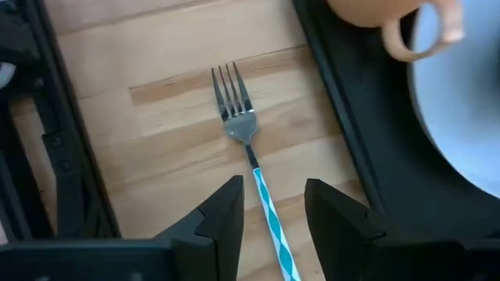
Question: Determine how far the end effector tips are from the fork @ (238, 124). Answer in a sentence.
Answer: It measures 12 cm.

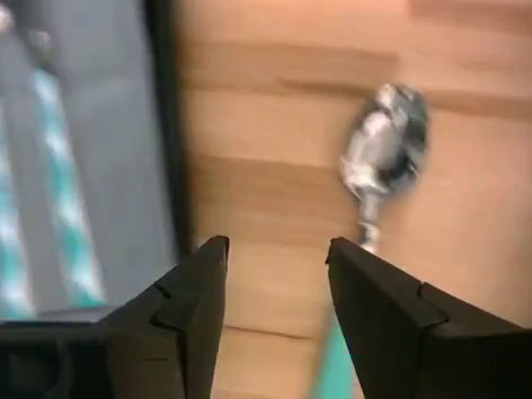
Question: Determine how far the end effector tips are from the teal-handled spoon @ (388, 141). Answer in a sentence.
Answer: It measures 10 cm.

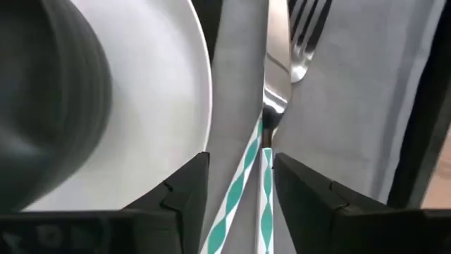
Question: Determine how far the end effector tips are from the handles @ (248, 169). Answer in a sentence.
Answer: It measures 5 cm.

